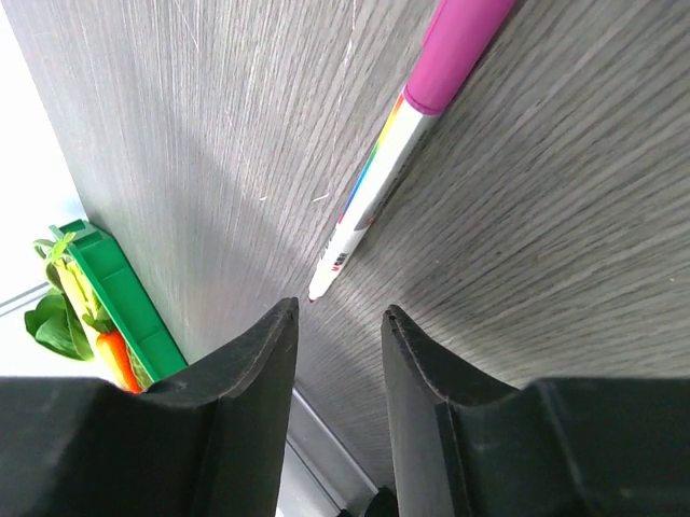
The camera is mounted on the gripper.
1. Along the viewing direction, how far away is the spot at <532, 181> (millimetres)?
94 millimetres
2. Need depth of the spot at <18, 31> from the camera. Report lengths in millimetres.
412 millimetres
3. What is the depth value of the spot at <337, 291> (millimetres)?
189 millimetres
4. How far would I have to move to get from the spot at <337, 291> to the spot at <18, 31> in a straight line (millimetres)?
455 millimetres
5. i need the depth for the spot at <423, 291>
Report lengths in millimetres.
144 millimetres
